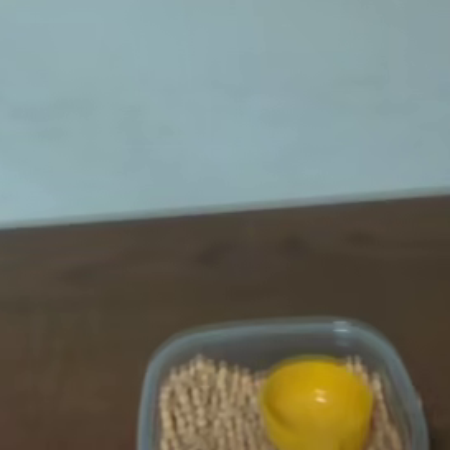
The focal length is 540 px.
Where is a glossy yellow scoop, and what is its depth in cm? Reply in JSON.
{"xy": [317, 399], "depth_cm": 32.6}
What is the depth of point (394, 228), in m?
0.588
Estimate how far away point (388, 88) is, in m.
0.596
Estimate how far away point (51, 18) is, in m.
0.551
